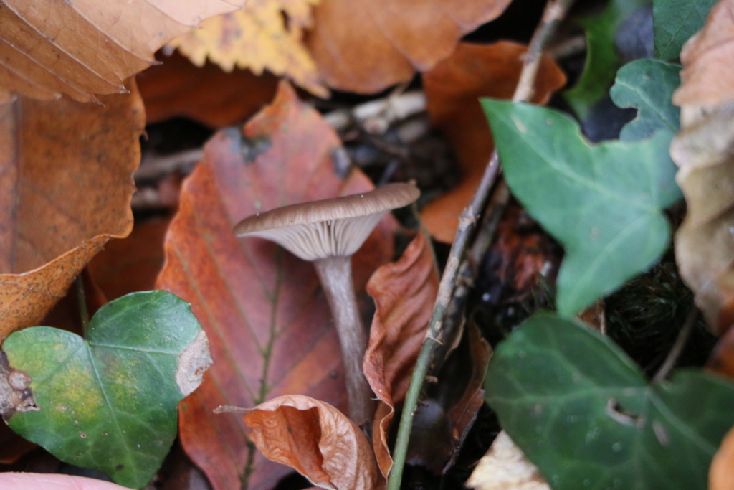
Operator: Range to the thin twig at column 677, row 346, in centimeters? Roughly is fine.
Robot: 12
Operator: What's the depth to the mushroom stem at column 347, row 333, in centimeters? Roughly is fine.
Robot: 15
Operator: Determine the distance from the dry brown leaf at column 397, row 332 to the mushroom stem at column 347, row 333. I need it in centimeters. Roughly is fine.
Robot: 1
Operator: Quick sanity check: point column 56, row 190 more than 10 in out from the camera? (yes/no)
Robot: No.
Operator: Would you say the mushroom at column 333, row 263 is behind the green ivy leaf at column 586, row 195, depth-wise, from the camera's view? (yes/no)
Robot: Yes.
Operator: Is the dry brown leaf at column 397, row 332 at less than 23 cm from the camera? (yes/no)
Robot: Yes.
